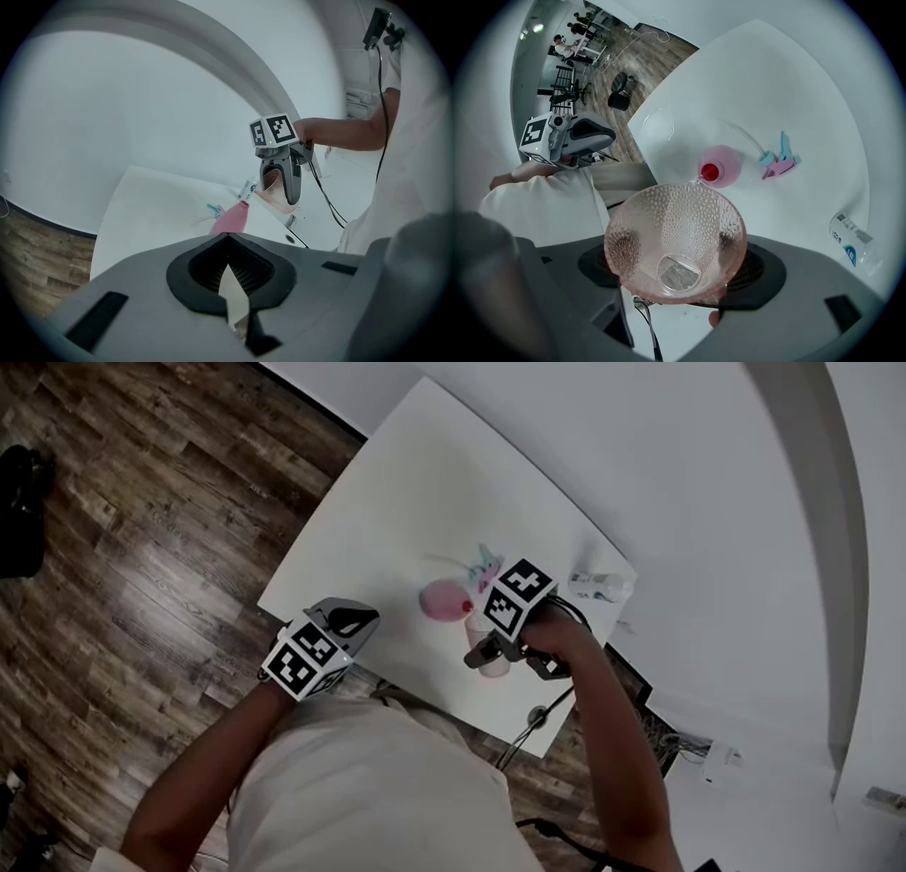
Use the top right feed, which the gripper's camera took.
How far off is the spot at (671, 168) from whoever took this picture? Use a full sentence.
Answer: From the lens, the spot at (671, 168) is about 0.31 m away.
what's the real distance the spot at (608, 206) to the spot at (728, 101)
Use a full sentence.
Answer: The 3D distance between the spot at (608, 206) and the spot at (728, 101) comes to 0.38 m.
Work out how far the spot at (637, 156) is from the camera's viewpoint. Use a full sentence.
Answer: The estimated depth of the spot at (637, 156) from the camera is 1.48 m.
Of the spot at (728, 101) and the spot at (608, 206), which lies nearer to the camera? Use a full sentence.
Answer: Of the spot at (728, 101) and the spot at (608, 206), the shallower in depth is the spot at (728, 101).
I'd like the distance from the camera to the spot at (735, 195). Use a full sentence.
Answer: The distance between the camera and the spot at (735, 195) comes out to 0.24 m.
